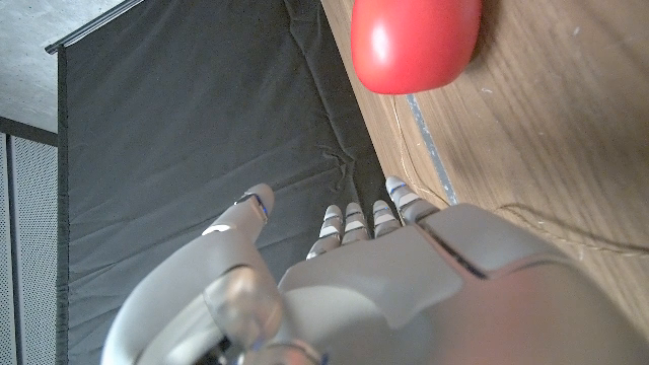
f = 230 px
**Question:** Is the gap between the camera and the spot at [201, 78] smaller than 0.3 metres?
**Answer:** nope

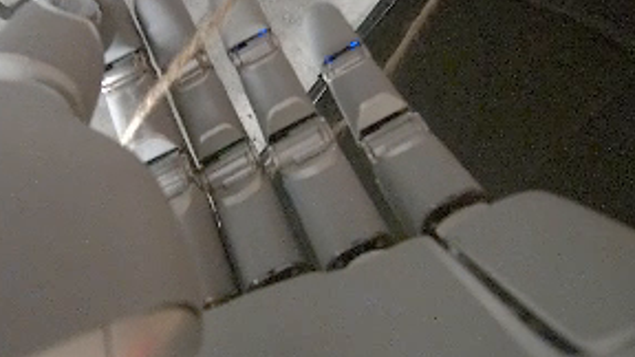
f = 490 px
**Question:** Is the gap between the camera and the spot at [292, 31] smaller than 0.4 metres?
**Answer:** nope

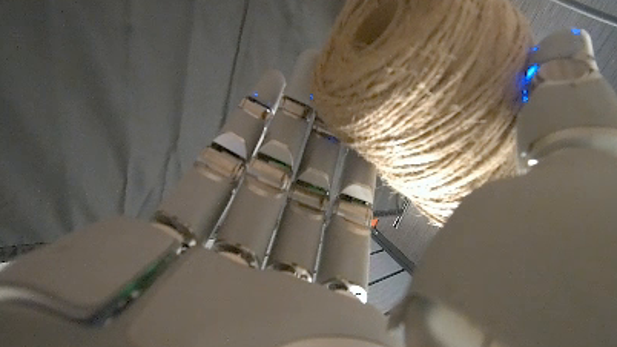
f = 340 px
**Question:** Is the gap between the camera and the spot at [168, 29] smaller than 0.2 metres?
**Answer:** nope

